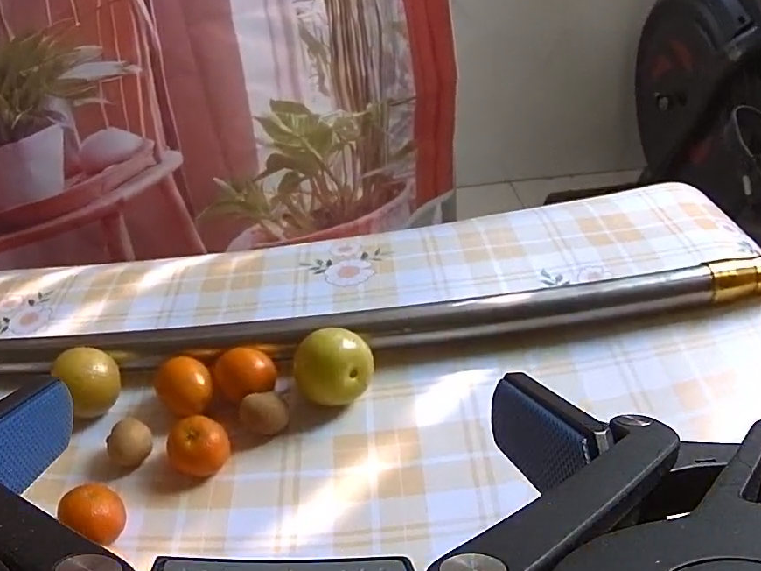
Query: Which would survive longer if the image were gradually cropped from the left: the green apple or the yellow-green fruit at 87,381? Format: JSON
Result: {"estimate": "the green apple"}
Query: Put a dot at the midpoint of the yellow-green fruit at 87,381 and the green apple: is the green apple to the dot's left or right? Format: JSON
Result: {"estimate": "right"}
